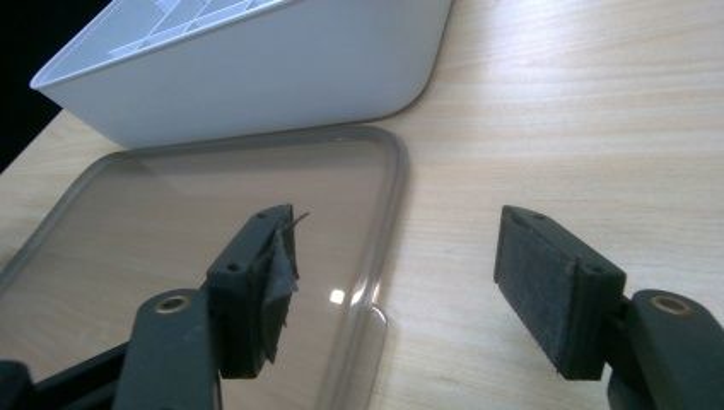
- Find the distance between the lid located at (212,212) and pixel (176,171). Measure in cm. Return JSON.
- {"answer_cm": 7.0}
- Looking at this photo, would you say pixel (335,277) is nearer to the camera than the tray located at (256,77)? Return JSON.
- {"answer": true}
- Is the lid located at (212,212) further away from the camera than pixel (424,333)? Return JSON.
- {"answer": true}
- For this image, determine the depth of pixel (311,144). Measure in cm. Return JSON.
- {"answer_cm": 23.0}
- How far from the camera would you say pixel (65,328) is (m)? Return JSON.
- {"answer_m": 0.228}
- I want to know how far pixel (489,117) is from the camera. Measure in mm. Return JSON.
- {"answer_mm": 187}
